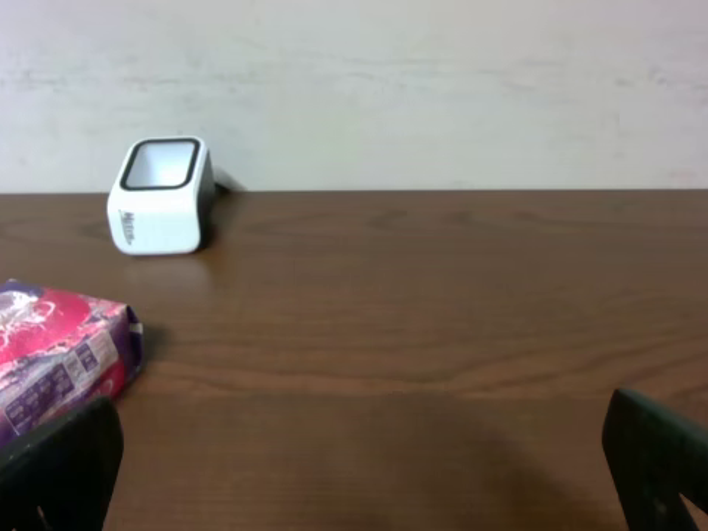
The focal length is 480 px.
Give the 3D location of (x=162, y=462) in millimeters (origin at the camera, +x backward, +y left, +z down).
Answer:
(-281, 112, 116)

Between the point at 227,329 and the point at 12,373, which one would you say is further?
the point at 227,329

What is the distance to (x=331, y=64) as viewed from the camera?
0.527m

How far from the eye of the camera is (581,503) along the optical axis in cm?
24.9

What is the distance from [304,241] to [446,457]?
0.289 meters

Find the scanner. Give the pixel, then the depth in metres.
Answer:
[160,195], 0.456 metres

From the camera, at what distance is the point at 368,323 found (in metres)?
0.384

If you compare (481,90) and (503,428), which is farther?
(481,90)

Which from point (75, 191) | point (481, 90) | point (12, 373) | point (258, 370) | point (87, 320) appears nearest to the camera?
point (12, 373)

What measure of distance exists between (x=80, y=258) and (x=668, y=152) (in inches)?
26.41

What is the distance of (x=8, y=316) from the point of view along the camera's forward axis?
11.55 inches

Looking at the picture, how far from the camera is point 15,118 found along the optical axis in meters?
0.578

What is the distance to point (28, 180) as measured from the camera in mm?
621

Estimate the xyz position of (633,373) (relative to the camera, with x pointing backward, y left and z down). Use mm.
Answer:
(-329, -194, 75)

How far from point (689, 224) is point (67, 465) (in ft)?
1.981

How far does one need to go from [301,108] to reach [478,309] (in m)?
0.315

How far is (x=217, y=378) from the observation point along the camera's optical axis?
1.107ft

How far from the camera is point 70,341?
0.935 ft
